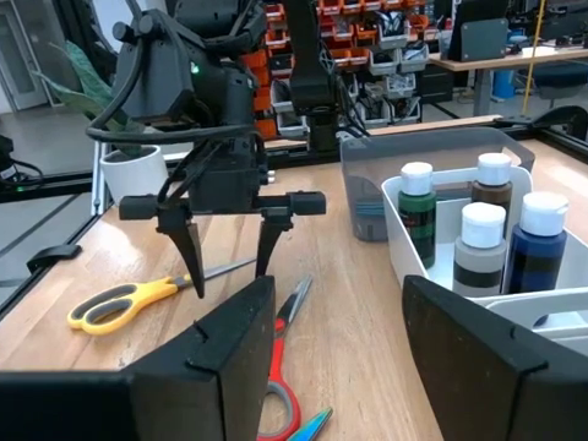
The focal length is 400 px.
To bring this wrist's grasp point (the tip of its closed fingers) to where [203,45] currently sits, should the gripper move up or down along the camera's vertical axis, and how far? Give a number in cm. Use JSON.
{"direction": "up", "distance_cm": 15.7}

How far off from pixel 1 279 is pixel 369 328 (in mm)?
2531

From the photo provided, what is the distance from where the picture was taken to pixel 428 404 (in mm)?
255

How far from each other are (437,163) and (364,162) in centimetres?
9.7

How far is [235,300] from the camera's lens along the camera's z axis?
8.7 cm

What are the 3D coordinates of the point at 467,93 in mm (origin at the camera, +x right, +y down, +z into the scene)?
(1591, -1163, 3616)

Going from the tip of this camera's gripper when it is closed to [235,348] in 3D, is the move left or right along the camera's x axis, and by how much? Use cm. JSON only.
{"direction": "left", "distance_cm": 2.1}

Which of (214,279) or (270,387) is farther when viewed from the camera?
(214,279)

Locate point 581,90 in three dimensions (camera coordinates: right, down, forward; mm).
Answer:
(1908, -866, 2596)

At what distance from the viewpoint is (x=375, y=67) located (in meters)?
2.124

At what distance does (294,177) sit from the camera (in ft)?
2.183

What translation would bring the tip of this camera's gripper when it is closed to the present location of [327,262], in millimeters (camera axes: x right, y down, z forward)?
(24, 26, 310)

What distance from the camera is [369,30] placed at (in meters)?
2.091

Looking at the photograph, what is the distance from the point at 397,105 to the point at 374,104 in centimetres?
13.2

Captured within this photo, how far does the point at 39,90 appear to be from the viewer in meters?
5.223

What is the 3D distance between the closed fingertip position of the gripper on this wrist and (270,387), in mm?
195

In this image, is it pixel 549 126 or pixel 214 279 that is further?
pixel 549 126

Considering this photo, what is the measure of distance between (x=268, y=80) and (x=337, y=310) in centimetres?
217.9

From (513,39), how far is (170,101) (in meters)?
2.710

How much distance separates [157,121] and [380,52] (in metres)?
2.109

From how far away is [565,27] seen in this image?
7.697 feet

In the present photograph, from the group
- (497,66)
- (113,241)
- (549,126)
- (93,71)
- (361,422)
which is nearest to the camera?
(361,422)

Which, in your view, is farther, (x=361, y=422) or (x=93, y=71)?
(x=93, y=71)

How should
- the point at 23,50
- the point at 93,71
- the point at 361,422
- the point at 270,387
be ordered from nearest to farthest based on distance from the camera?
1. the point at 361,422
2. the point at 270,387
3. the point at 93,71
4. the point at 23,50

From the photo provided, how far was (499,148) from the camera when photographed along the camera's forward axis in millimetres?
472

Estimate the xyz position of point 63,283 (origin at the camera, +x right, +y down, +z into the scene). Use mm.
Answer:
(-261, 71, 448)

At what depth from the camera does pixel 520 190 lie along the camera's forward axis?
36.7 cm
